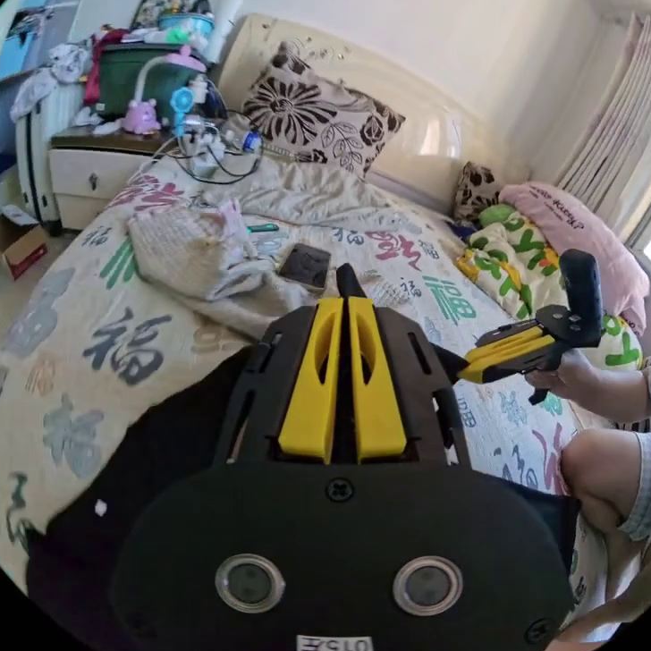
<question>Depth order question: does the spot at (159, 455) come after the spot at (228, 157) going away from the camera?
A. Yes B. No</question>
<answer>B. No</answer>
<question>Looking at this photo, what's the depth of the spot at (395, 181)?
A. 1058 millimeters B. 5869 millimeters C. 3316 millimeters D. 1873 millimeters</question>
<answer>A. 1058 millimeters</answer>
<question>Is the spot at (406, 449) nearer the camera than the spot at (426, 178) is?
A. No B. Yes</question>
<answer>B. Yes</answer>
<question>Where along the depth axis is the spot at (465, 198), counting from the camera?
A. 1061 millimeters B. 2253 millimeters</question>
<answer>A. 1061 millimeters</answer>
